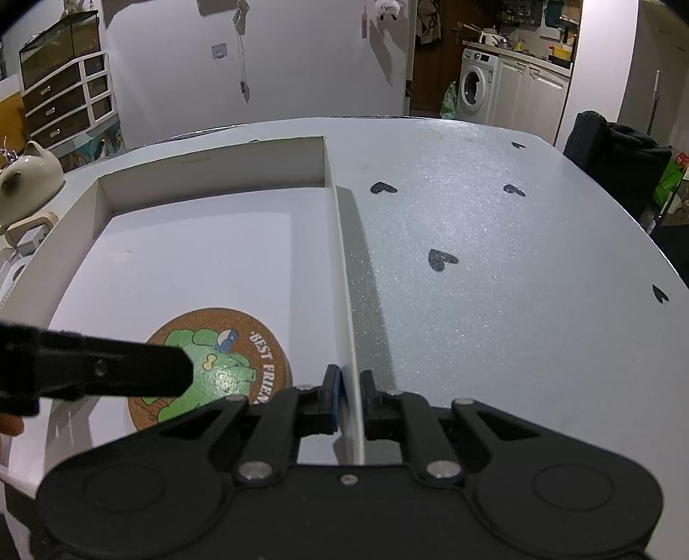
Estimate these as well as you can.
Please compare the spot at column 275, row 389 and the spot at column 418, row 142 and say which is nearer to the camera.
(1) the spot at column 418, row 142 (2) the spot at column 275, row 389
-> 2
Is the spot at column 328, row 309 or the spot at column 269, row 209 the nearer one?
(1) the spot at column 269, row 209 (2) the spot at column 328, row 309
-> 2
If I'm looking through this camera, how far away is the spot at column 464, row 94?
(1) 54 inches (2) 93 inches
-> 2
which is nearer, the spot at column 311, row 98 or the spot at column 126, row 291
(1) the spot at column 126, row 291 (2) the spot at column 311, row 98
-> 1
